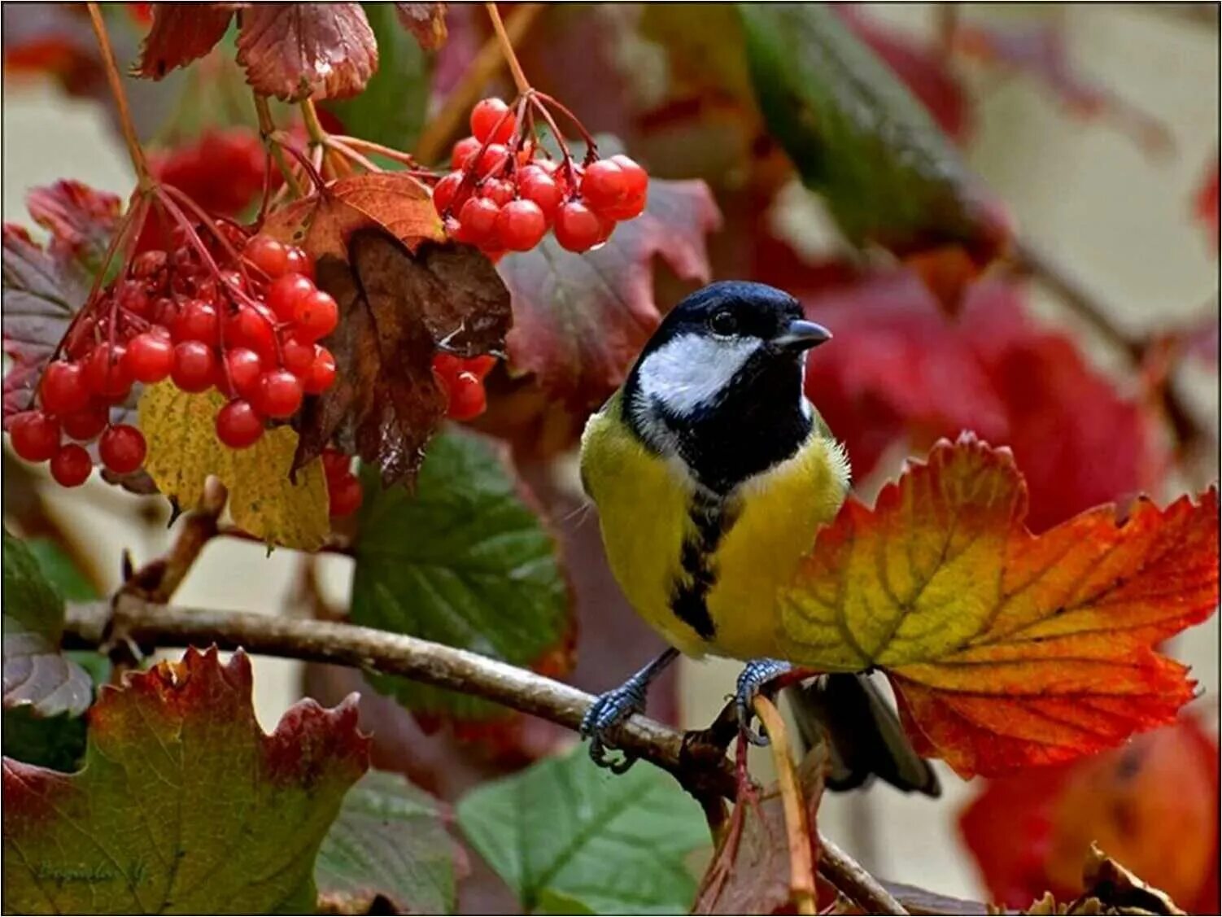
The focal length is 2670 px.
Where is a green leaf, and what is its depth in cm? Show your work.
Pixel: (459, 567)
Edges: (429, 445), (498, 712)
Span in pixels = √((498 − 429)² + (712 − 445)²) = 276 px
True span ≈ 5.1 cm
Depth = focal length × true span ÷ span in pixels = 2670 × 5.1 ÷ 276 = 49.3 cm
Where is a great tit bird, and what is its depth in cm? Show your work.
Pixel: (723, 505)
Edges: (691, 296), (760, 740)
Span in pixels = √((760 − 691)² + (740 − 296)²) = 449 px
True span ≈ 8.9 cm
Depth = focal length × true span ÷ span in pixels = 2670 × 8.9 ÷ 449 = 52.9 cm
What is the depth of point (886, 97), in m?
0.55
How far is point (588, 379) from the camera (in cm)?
47.2
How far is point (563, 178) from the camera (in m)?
0.42
